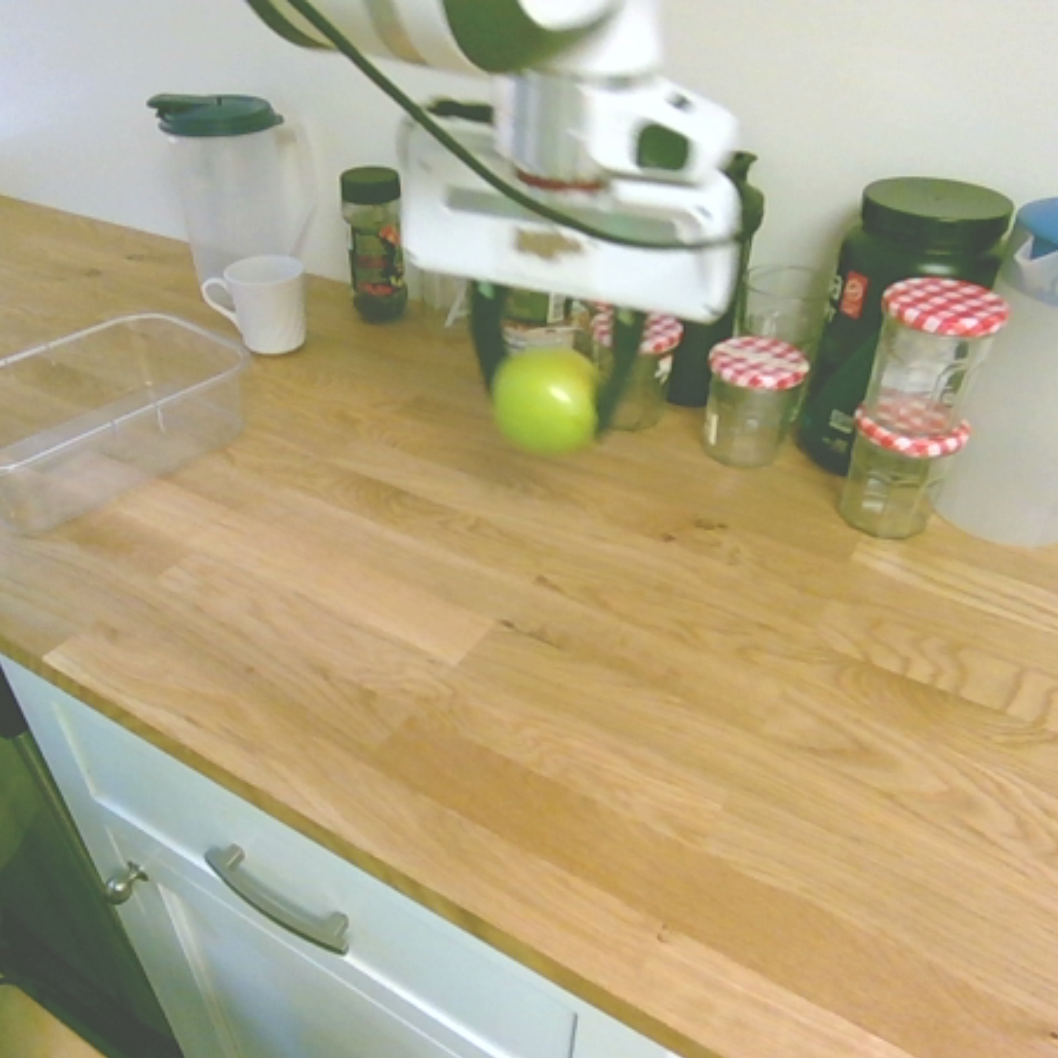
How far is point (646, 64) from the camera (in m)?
0.49
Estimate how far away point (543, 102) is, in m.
0.47
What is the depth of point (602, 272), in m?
0.54
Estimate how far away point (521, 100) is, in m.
0.48
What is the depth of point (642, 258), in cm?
52.6
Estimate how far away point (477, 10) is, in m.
0.38
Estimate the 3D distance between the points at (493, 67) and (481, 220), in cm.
14.7
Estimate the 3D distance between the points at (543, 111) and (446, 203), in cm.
9.7
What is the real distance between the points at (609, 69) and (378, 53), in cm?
11.6
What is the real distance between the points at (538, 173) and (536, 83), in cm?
5.0
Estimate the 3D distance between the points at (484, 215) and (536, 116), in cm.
7.9
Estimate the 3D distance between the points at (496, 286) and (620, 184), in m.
0.11
